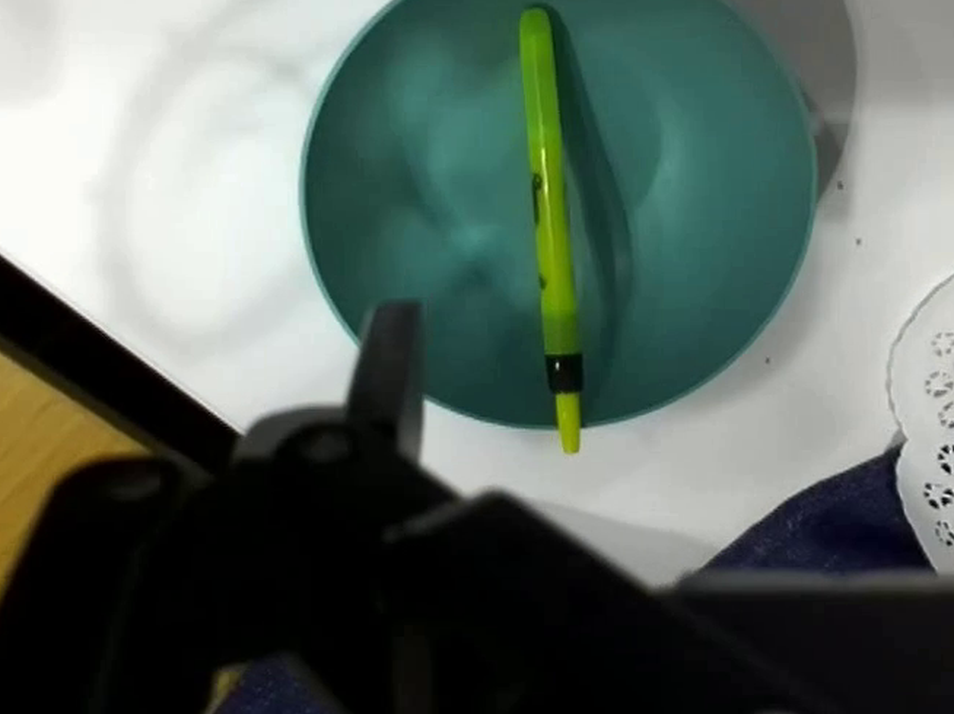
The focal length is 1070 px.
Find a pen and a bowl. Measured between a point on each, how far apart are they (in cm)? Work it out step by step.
Pen: pixel (533, 32), depth ≈ 38.1 cm
Bowl: pixel (689, 153), depth ≈ 40.6 cm
Difference across the image ≈ 7.3 cm
Depth difference = 40.6 - 38.1 = 2.5 cm
Total distance = √(difference across the image² + depth difference²) = √(7.3² + 2.5²) = 7.7 cm
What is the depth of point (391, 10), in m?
0.320
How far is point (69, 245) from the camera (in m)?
0.405
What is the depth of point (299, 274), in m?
0.418
